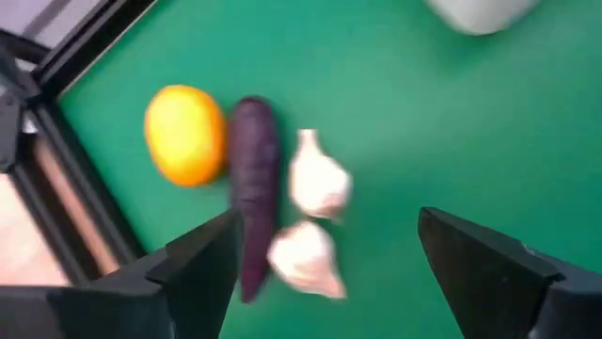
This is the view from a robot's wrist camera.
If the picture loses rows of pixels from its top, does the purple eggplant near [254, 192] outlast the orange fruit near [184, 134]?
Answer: Yes
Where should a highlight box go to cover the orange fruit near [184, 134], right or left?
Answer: Left
